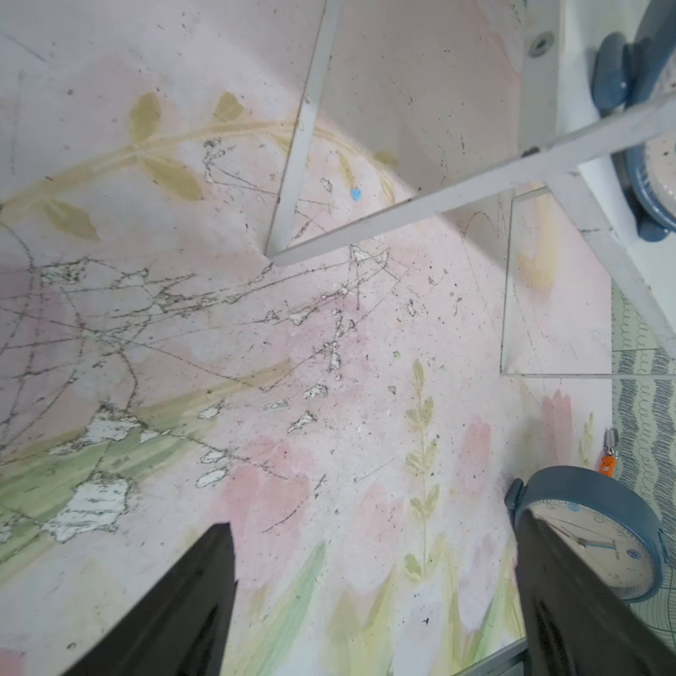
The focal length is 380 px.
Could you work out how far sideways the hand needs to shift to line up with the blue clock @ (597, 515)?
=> 189 millimetres right
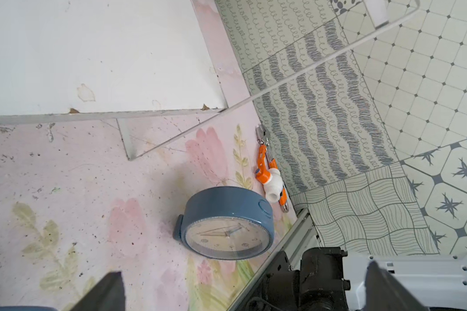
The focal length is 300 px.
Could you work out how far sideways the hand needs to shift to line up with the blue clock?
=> 29 millimetres left
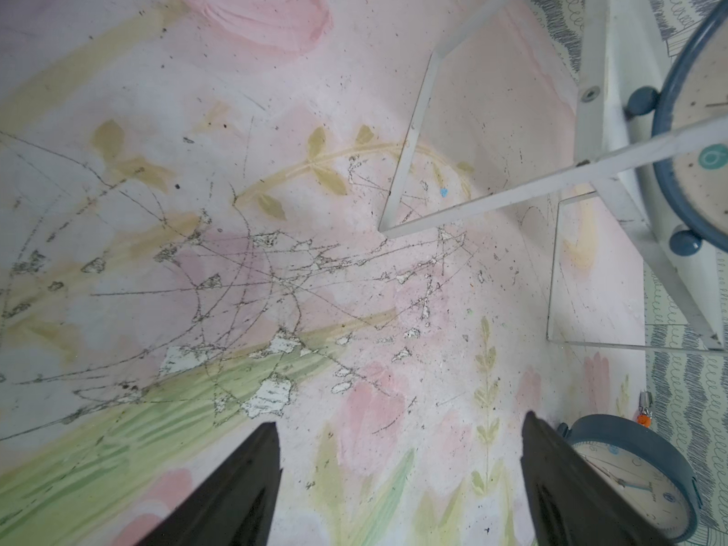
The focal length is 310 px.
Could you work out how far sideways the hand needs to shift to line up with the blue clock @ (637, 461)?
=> 240 millimetres right
